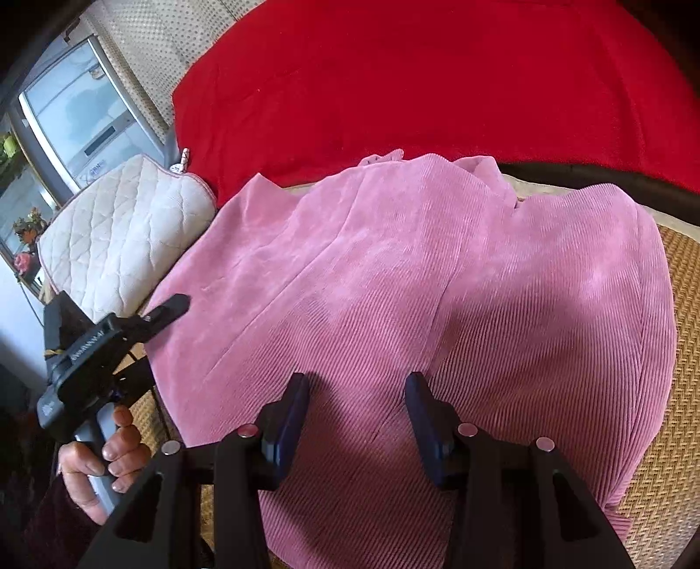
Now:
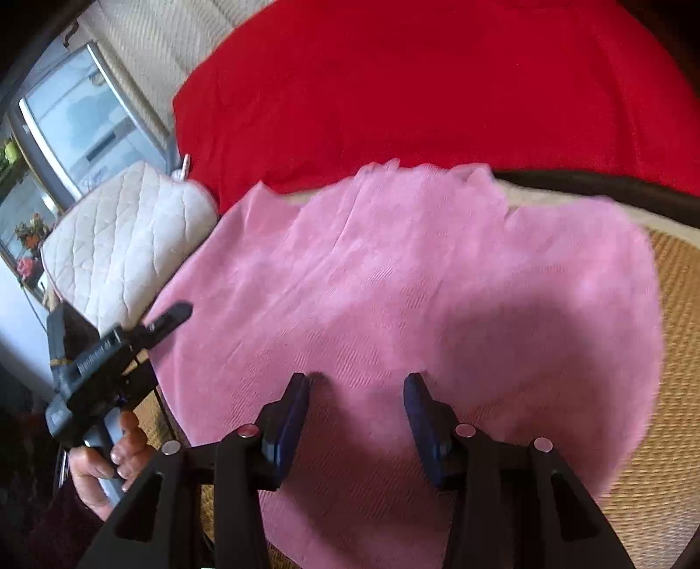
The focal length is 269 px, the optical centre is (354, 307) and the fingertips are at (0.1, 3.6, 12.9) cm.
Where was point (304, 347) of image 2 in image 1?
[305, 344]
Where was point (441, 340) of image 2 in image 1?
[446, 337]
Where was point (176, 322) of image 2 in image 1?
[172, 315]
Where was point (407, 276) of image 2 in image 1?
[415, 270]
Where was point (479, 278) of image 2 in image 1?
[488, 270]
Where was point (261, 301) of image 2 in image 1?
[260, 293]
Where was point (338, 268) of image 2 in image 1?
[341, 258]
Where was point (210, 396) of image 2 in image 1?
[207, 393]
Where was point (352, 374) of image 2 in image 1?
[353, 373]
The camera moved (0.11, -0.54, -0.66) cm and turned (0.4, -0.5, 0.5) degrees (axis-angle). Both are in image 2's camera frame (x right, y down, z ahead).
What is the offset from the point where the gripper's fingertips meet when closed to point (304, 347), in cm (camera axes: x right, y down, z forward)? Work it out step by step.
Match in image 1: (305, 344)
Lens distortion: small
Corrected for the turn = (305, 344) rotated by (-0.4, 0.5, -0.5) degrees = (308, 346)
Shift in x = 308 - 304 = 4 px, too small to triangulate
Depth by eye ≈ 14.9 cm
Right of the camera = (x - centre x) * depth / focal length = (304 - 354) * 14.9 / 269 = -2.8 cm
Down from the camera = (y - centre y) * depth / focal length = (347 - 307) * 14.9 / 269 = 2.2 cm
Offset = (right, down, depth) - fingertips = (-2.8, 2.2, 14.9) - (0.1, 3.6, 12.9) = (-2.9, -1.4, 2.0) cm
Between the fingers? no
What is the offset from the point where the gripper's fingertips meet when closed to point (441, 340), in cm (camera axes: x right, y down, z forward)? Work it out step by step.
Match in image 1: (446, 337)
Lens distortion: small
Corrected for the turn = (446, 337) rotated by (-0.4, 0.5, -0.5) degrees = (449, 338)
Shift in x = 449 - 441 = 8 px, too small to triangulate
Depth by eye ≈ 13.2 cm
Right of the camera ≈ 4.4 cm
Down from the camera ≈ 1.7 cm
Offset = (right, down, depth) - fingertips = (4.4, 1.7, 13.2) - (0.1, 3.6, 12.9) = (4.3, -1.9, 0.3) cm
Between the fingers? no
